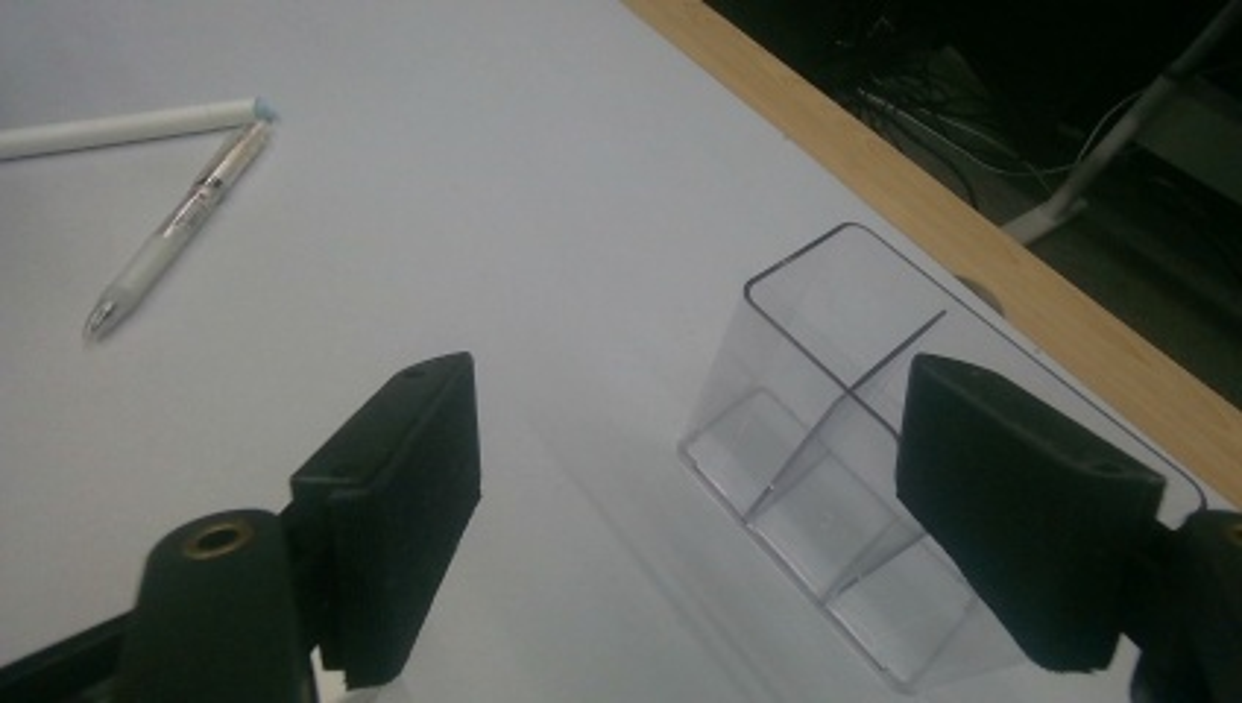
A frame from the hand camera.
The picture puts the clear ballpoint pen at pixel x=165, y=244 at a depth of 290 mm.
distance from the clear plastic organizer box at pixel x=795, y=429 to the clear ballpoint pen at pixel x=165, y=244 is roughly 288 mm
